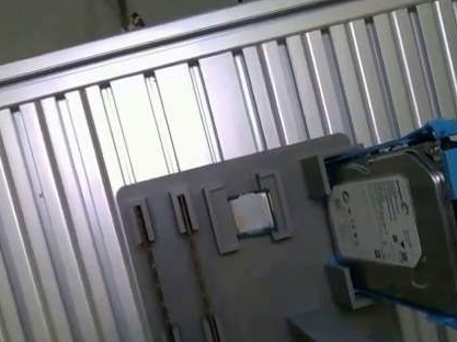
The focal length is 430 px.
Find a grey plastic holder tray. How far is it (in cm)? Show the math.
Location: (263, 278)
Opposite edges: (149, 321), (343, 273)
Size in pixels = sqrt((343 - 149)**2 + (321 - 273)**2) = 200 px
Real size ~ 16.6 cm
Distance = focal length * real size / size in pixels = 430 * 16.6 / 200 = 35.7 cm
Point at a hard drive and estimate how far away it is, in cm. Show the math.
Location: (407, 224)
Opposite edges: (397, 142), (421, 308)
Size in pixels = sqrt((421 - 397)**2 + (308 - 142)**2) = 168 px
Real size ~ 10.4 cm
Distance = focal length * real size / size in pixels = 430 * 10.4 / 168 = 26.6 cm
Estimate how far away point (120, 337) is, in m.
0.377
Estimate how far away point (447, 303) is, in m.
0.244
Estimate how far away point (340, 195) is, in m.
0.336
